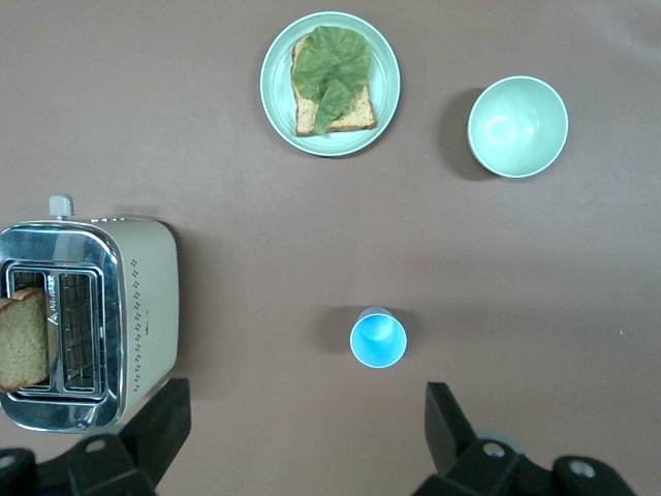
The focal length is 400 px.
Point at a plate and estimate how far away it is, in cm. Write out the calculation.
Location: (279, 100)
Endpoints: (260, 83), (400, 83)
Span in pixels = 400 - 260 = 140 px
Real span: about 20.0 cm
Distance = focal length * real span / span in pixels = 400 * 20.0 / 140 = 57.1 cm
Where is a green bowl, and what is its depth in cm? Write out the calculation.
Location: (517, 121)
Endpoints: (517, 75), (517, 177)
Span in pixels = 177 - 75 = 102 px
Real span: about 13.7 cm
Distance = focal length * real span / span in pixels = 400 * 13.7 / 102 = 53.7 cm
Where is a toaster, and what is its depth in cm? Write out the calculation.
Location: (106, 274)
Endpoints: (89, 219), (89, 429)
Span in pixels = 429 - 219 = 210 px
Real span: about 25.0 cm
Distance = focal length * real span / span in pixels = 400 * 25.0 / 210 = 47.6 cm
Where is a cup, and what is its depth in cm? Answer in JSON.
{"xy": [377, 340], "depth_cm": 62.0}
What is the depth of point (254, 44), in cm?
58.6
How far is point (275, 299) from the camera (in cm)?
62.9
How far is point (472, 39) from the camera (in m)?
0.580
